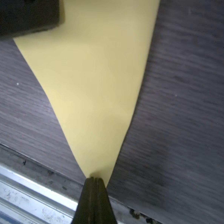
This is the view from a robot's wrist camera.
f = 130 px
| the paper at pixel column 98, row 97 along-axis distance ahead of gripper | 1.3 cm |
